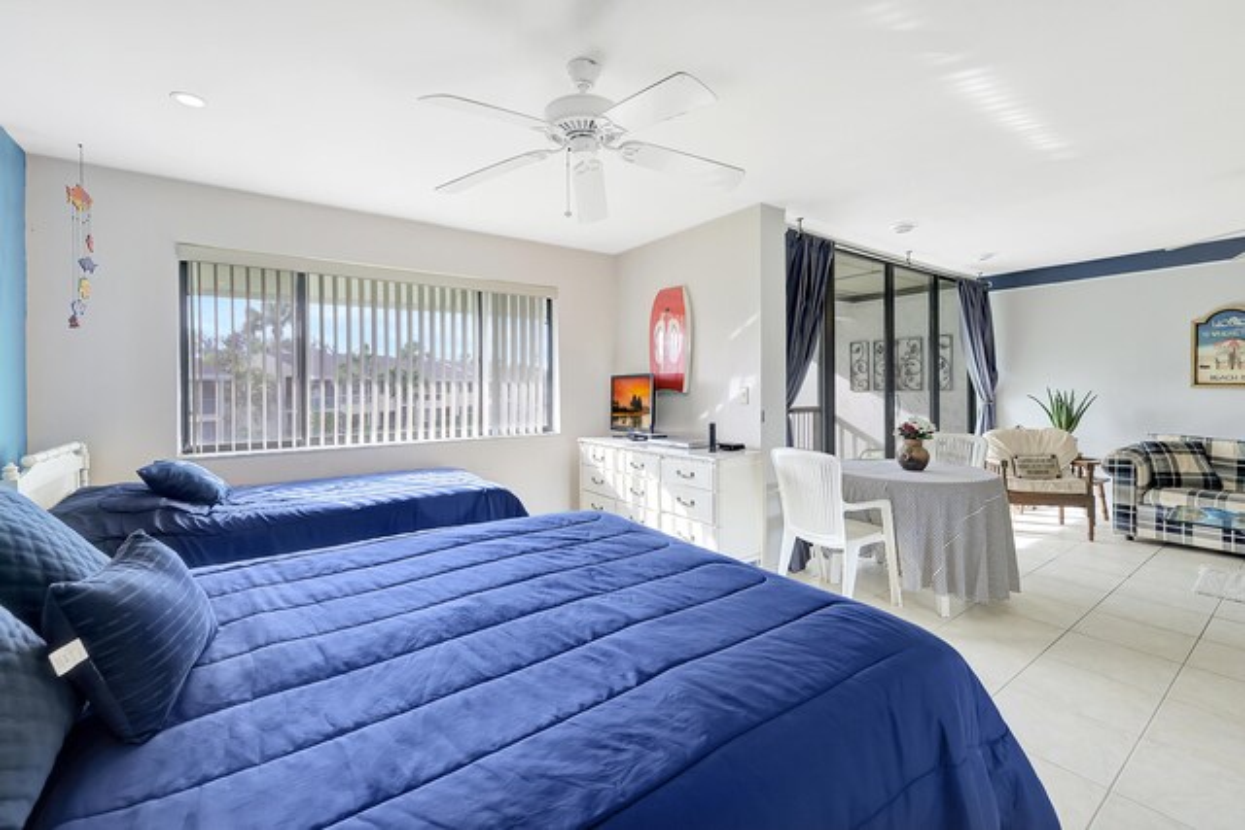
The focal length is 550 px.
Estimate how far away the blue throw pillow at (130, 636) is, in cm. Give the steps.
Opposite edges: (54, 583), (154, 734)
Actual span ≈ 31.0 cm
Apparent span = sqrt((154 - 54)^2 + (734 - 583)^2) = 181 px
Depth = focal length * actual span / apparent span = 550 * 31.0 / 181 = 94.2 cm
